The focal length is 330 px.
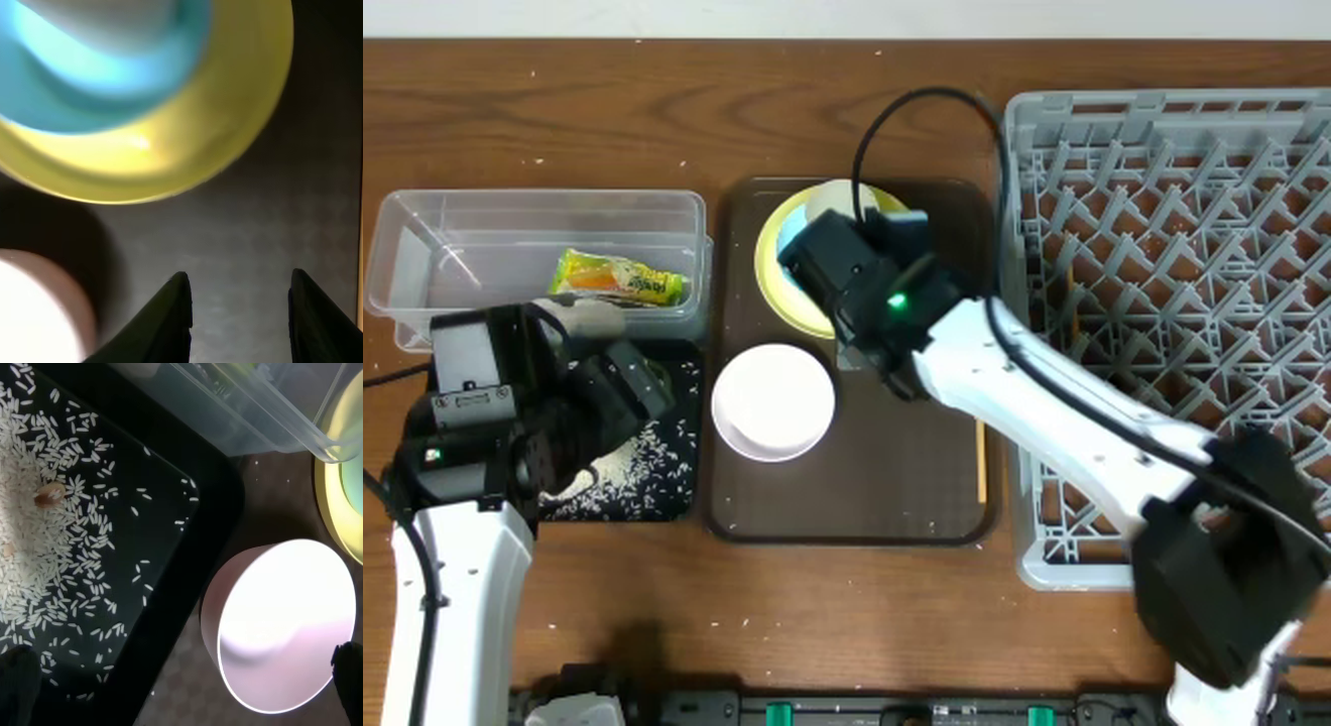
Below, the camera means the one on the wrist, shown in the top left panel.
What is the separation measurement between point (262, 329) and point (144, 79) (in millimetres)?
159

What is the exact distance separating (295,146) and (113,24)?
121mm

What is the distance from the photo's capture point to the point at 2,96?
158mm

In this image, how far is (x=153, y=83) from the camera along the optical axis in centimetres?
17.9

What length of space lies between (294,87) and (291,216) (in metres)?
0.076

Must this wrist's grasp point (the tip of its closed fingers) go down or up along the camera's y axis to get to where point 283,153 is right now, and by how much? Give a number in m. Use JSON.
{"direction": "up", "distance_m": 0.051}

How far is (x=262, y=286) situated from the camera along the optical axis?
18.9 cm

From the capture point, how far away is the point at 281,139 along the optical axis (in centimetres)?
18.5

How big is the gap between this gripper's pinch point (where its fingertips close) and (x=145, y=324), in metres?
0.036

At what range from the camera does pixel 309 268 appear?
7.29 inches

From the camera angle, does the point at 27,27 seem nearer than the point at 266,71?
No

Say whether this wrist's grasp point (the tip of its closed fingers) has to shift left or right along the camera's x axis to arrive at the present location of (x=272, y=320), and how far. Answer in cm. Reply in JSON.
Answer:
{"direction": "right", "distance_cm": 3.9}

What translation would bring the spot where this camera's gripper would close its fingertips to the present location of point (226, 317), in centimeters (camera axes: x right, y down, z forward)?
(1.2, 4.6, 9.8)

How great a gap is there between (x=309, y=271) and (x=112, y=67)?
164mm

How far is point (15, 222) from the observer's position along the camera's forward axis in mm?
201

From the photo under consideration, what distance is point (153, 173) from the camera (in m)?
0.184

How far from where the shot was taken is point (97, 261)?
19.8cm

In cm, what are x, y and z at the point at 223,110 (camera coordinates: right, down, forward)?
(2.3, -3.9, 17.9)

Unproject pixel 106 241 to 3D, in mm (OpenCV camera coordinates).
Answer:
(-42, 34, 197)

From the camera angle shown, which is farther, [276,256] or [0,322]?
[276,256]

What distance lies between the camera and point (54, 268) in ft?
0.625

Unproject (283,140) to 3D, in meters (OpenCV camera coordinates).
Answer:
(0.060, -0.024, 0.184)

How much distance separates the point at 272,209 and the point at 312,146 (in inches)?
1.71

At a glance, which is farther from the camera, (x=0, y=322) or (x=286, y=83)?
(x=286, y=83)

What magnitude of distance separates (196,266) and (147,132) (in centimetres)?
8.2
